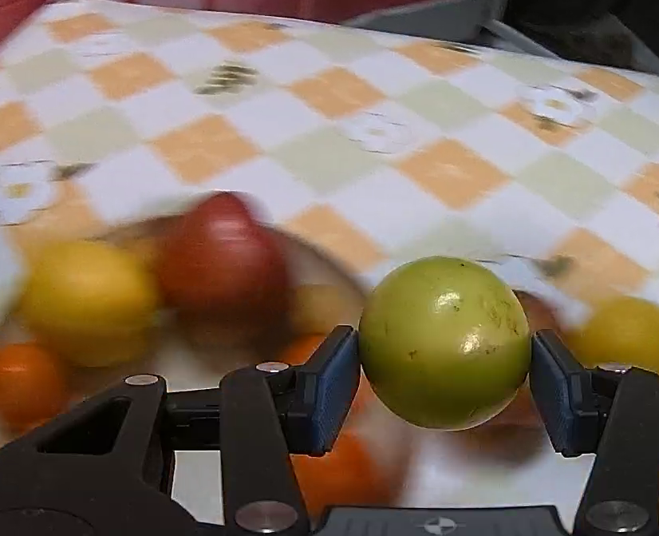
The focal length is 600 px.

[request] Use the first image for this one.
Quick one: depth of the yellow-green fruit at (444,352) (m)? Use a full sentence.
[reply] The camera sees the yellow-green fruit at (444,352) at a depth of 0.131 m.
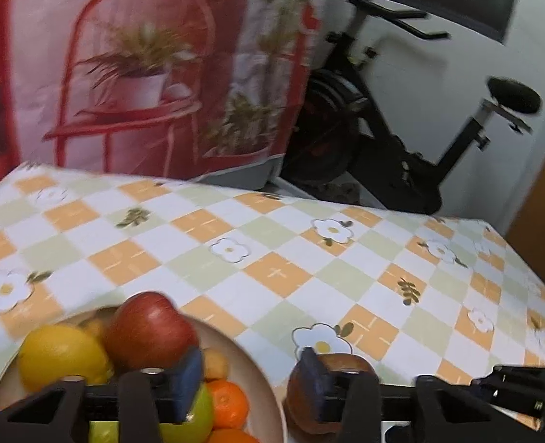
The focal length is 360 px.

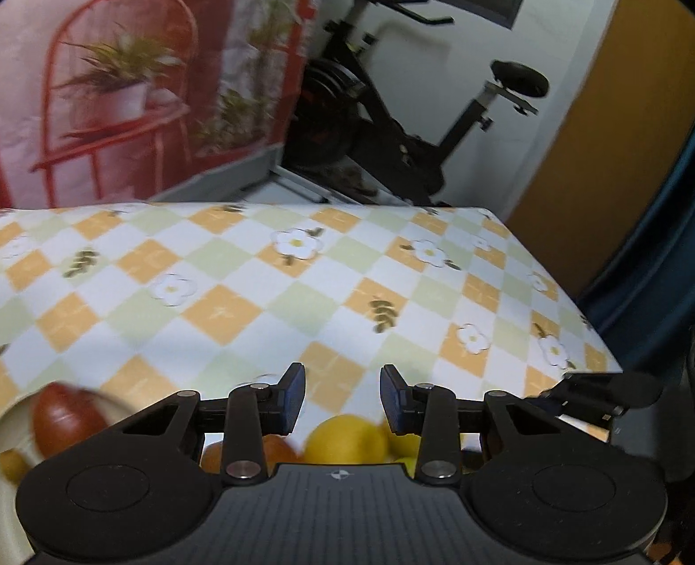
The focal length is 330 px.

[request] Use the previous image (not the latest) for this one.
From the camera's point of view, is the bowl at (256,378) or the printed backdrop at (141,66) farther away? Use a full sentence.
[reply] Between the bowl at (256,378) and the printed backdrop at (141,66), the one that lies farther from the camera is the printed backdrop.
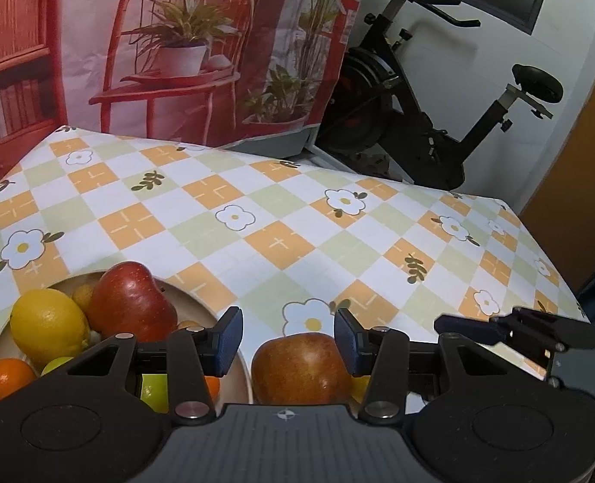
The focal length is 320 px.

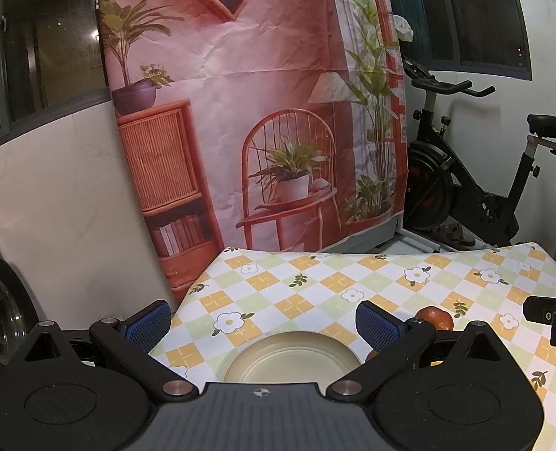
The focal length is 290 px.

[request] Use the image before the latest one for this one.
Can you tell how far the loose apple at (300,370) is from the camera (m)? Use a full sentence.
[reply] The loose apple at (300,370) lies at roughly 0.179 m from the camera.
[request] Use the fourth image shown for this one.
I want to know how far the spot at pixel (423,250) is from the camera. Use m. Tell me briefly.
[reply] The spot at pixel (423,250) sits 0.385 m from the camera.
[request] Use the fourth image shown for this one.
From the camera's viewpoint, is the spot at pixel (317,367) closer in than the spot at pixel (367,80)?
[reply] Yes
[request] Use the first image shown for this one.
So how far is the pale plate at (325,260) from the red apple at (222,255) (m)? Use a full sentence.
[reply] A straight line from the pale plate at (325,260) to the red apple at (222,255) would be 0.060 m long.
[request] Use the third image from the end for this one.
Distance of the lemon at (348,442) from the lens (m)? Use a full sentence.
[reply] Seen from the camera, the lemon at (348,442) lies at a depth of 0.185 m.
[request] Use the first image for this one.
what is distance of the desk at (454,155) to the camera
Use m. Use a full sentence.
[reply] The estimated depth of the desk at (454,155) from the camera is 0.375 m.
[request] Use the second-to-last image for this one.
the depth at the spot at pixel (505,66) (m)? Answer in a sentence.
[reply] The distance from the camera to the spot at pixel (505,66) comes out to 1.013 m.
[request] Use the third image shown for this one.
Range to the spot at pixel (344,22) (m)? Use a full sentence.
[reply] From where the picture was taken, the spot at pixel (344,22) is about 0.960 m away.
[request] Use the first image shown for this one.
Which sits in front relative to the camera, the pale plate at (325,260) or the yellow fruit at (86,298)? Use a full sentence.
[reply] In the depth comparison of the pale plate at (325,260) and the yellow fruit at (86,298), the closer one is the yellow fruit.
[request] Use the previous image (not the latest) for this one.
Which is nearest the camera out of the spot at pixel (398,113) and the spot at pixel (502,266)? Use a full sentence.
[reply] Checking the spot at pixel (398,113) against the spot at pixel (502,266), the one with less depth is the spot at pixel (502,266).
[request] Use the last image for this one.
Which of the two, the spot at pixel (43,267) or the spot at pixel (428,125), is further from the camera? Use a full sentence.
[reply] Between the spot at pixel (428,125) and the spot at pixel (43,267), the one that lies farther from the camera is the spot at pixel (428,125).
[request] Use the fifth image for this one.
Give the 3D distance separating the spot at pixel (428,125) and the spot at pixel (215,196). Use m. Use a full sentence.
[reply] Between the spot at pixel (428,125) and the spot at pixel (215,196), the distance is 1.127 m.
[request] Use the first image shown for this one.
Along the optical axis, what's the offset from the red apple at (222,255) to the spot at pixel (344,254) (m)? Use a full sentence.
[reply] Subtracting the depth of the red apple at (222,255) from that of the spot at pixel (344,254) gives 0.080 m.
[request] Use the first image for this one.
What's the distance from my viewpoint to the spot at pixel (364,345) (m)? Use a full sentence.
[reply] The picture puts the spot at pixel (364,345) at a depth of 0.145 m.
